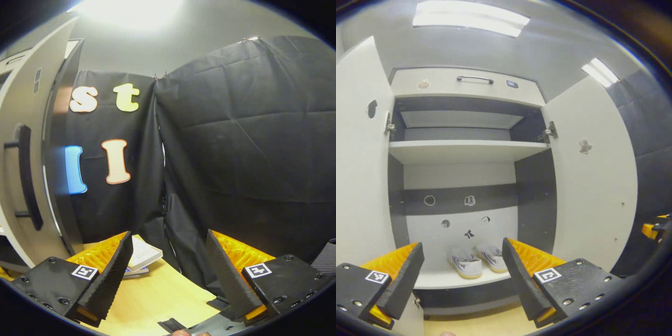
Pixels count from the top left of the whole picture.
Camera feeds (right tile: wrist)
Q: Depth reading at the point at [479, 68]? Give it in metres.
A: 0.410
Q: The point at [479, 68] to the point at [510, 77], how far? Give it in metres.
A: 0.118
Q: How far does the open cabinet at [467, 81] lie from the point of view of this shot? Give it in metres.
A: 0.367
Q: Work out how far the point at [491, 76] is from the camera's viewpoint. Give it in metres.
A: 0.419
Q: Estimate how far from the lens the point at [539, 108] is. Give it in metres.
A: 0.474
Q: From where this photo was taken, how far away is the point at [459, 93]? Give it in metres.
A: 0.343
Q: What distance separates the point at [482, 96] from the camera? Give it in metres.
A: 0.373
